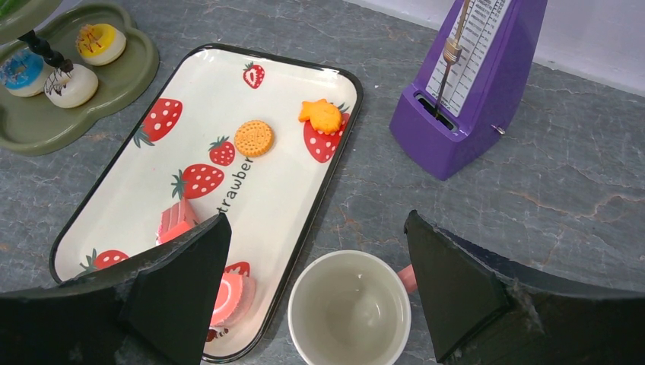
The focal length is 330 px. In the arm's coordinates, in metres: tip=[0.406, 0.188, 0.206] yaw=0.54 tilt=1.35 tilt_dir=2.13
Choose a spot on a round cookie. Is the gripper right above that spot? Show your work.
Round cookie: pixel (254, 134)
Going straight down, the gripper lands at: (333, 267)
Gap right in the picture ≈ -0.098 m
Gap up in the picture ≈ 0.177 m
Picture right, in the arm's axes = (cos(yaw), sin(yaw)) = (cos(0.54), sin(0.54)) = (0.858, 0.514)
Picture up, in the arm's axes = (-sin(yaw), cos(yaw)) = (-0.514, 0.858)
Move = gap right × picture right + gap up × picture up = -0.098 × (0.858, 0.514) + 0.177 × (-0.514, 0.858) = (-0.175, 0.101) m
New position = tip + move = (0.406, 0.188) + (-0.175, 0.101) = (0.231, 0.289) m
Length of the move = √((-0.175)² + 0.101²) = 0.202 m
Lined up (within 0.02 m)? 0.202 ≥ 0.02, so no
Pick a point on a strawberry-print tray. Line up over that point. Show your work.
Strawberry-print tray: pixel (233, 85)
Going straight down, the gripper lands at: (333, 267)
Gap right in the picture ≈ -0.137 m
Gap up in the picture ≈ 0.266 m
Picture right, in the arm's axes = (cos(yaw), sin(yaw)) = (cos(0.54), sin(0.54)) = (0.858, 0.514)
Picture up, in the arm's axes = (-sin(yaw), cos(yaw)) = (-0.514, 0.858)
Move = gap right × picture right + gap up × picture up = -0.137 × (0.858, 0.514) + 0.266 × (-0.514, 0.858) = (-0.254, 0.158) m
New position = tip + move = (0.406, 0.188) + (-0.254, 0.158) = (0.152, 0.346) m
Length of the move = √((-0.254)² + 0.158²) = 0.299 m
Lined up already (within 0.02 m)? 0.299 ≥ 0.02, so no
